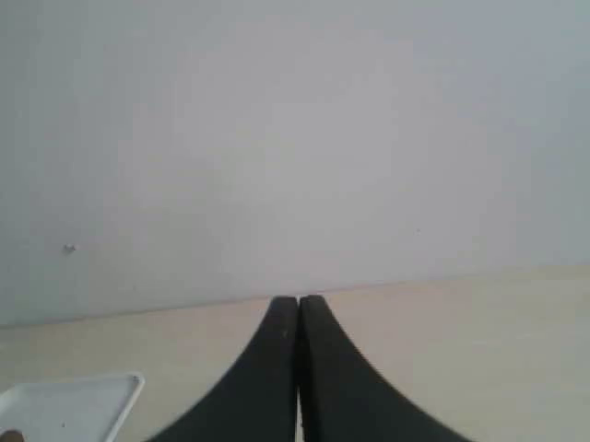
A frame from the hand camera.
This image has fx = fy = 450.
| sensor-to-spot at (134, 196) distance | 69 cm |
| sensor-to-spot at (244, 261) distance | 71 cm |
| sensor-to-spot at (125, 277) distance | 73 cm |
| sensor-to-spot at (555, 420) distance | 40 cm |
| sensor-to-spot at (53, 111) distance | 66 cm |
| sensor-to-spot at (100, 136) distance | 66 cm |
